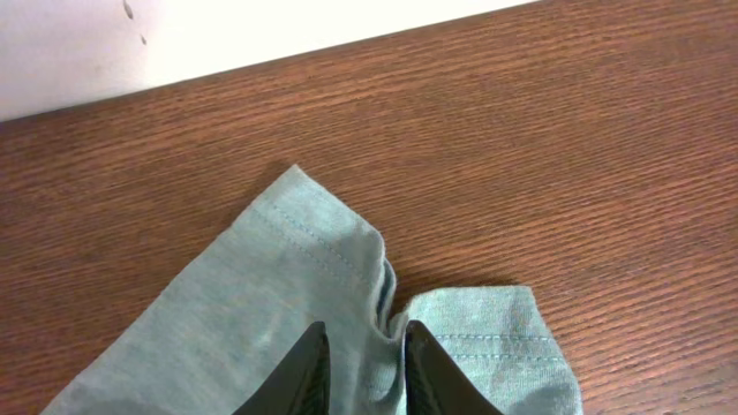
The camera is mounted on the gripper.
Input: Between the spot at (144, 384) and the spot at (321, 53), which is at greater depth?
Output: spot at (321, 53)
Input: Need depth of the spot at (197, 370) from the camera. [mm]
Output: 117
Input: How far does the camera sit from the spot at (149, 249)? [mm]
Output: 128
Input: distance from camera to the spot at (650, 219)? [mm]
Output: 133
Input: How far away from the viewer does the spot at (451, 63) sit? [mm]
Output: 148
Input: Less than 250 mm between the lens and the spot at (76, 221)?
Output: Yep.
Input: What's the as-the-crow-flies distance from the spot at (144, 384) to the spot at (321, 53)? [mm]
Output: 131
